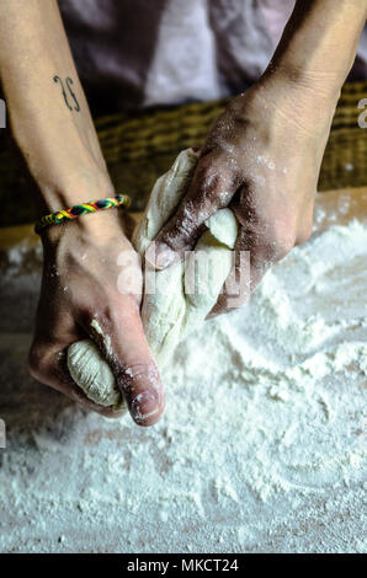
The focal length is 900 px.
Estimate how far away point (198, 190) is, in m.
0.602
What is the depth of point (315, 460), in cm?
62.2
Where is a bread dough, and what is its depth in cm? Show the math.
Position in the image: (169, 284)
Endpoints: (102, 405), (196, 154)
Span in pixels = sqrt((196 - 102)^2 + (405 - 154)^2) = 268 px
Physical span ≈ 18.5 cm
Distance = focal length * physical span / span in pixels = 900 * 18.5 / 268 = 62.1 cm
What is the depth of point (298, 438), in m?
0.634
